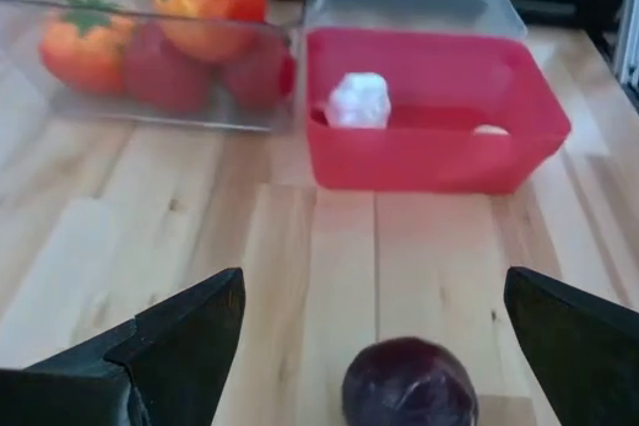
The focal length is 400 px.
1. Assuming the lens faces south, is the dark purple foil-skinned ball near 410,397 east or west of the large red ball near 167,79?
West.
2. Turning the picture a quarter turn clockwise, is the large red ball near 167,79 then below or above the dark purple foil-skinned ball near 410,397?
Above.
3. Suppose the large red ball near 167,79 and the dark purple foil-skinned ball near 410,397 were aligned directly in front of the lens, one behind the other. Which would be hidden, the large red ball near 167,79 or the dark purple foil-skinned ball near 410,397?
The large red ball.
